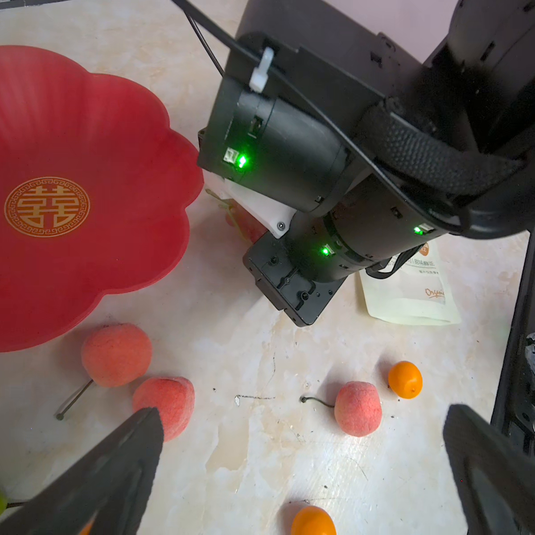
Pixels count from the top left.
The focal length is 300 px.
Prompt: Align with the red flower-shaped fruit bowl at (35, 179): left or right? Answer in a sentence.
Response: Relative to my fingers, the red flower-shaped fruit bowl at (35, 179) is on my left.

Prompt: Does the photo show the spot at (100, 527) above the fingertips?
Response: Nope.

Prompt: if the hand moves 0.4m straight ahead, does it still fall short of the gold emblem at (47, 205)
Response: nope

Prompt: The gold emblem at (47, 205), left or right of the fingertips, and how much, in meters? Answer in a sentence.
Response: The horizontal offset in the image from the tool tip to the gold emblem at (47, 205) is 0.22m left.

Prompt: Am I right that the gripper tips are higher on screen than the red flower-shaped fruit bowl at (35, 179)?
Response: Nope.

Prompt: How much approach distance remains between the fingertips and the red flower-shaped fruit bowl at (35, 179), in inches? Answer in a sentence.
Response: Moving straight along its axis, the tool tip reaches the level of the red flower-shaped fruit bowl at (35, 179) after 8in.

